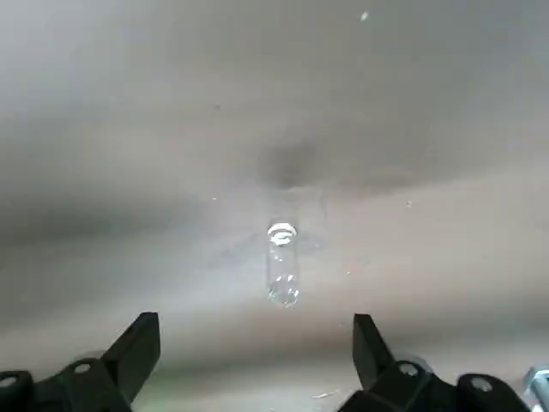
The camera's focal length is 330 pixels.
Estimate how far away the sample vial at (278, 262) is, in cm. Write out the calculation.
Physical span ≈ 3.1 cm
Endpoints: (266, 262), (298, 262)
Span in pixels = 298 - 266 = 32 px
Distance = focal length × physical span / span in pixels = 330 × 3.1 / 32 = 32.0 cm
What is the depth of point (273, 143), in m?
0.239
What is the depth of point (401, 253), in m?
0.317
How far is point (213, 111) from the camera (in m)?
0.222
